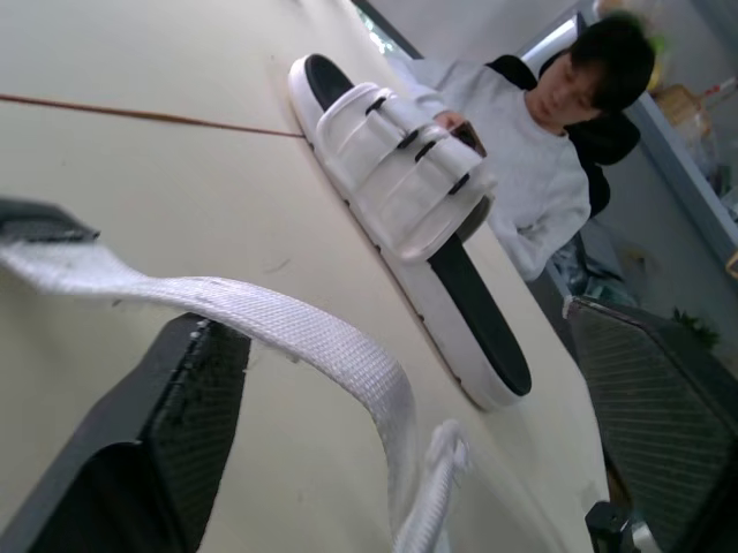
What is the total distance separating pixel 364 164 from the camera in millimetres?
269

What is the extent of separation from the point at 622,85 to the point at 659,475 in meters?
1.041

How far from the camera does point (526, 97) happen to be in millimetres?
1047

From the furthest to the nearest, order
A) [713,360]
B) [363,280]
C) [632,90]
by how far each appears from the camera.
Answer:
[632,90], [363,280], [713,360]

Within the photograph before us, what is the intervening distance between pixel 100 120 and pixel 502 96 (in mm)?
1053

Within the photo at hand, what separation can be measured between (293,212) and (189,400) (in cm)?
17.0

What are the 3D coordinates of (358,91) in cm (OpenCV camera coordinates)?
(-0.8, -10.9, 26.9)

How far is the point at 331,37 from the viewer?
1.425ft

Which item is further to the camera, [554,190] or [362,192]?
[554,190]

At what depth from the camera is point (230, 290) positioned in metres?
0.080

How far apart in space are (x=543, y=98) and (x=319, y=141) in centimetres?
89.2

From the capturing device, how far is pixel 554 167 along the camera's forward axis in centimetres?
105.6

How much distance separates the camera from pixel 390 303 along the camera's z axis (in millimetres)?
263

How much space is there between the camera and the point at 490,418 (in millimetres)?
295

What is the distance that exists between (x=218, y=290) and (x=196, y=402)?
0.068 ft

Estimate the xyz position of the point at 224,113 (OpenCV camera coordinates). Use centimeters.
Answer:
(-7.1, -7.9, 22.0)

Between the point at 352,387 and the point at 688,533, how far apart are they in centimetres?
5.2

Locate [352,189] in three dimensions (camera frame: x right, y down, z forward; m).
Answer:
(-0.011, -0.052, 0.274)

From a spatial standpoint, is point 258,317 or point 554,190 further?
point 554,190

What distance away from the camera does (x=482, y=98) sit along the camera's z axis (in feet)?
3.464

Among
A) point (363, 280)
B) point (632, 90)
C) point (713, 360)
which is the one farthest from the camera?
point (632, 90)

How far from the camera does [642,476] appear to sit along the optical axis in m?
0.073

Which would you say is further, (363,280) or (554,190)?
(554,190)
